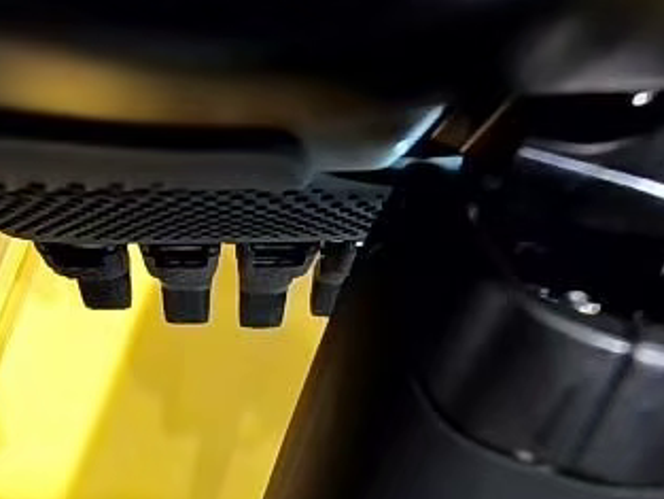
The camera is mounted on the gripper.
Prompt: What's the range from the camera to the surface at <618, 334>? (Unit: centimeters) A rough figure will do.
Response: about 5 centimeters

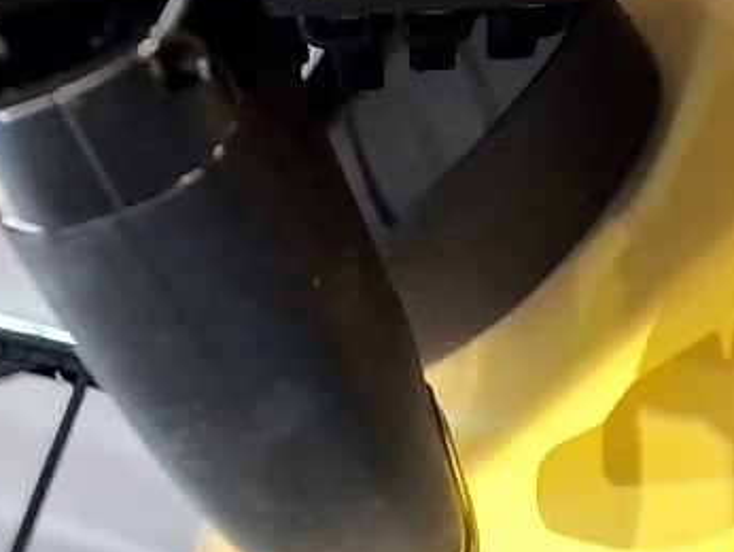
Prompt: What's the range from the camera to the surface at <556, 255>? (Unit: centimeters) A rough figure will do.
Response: about 15 centimeters

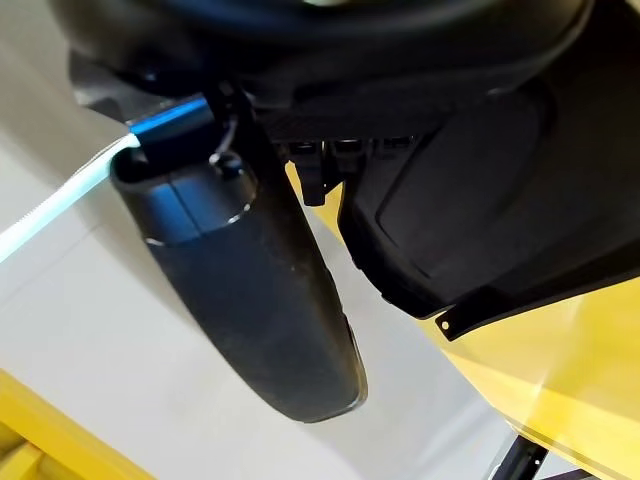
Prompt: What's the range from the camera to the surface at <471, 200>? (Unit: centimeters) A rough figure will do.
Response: about 14 centimeters

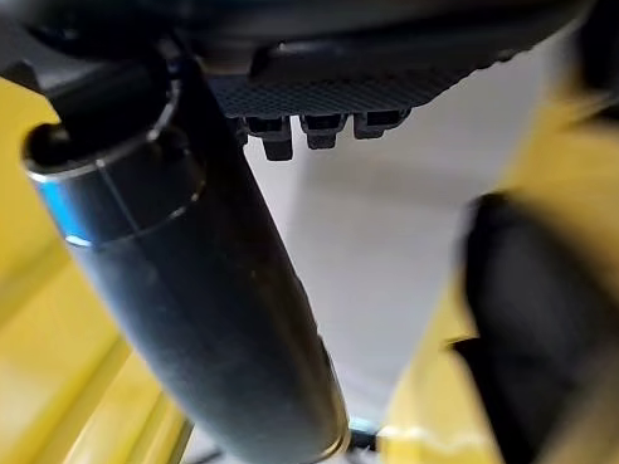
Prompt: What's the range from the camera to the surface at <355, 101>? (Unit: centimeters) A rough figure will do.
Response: about 7 centimeters

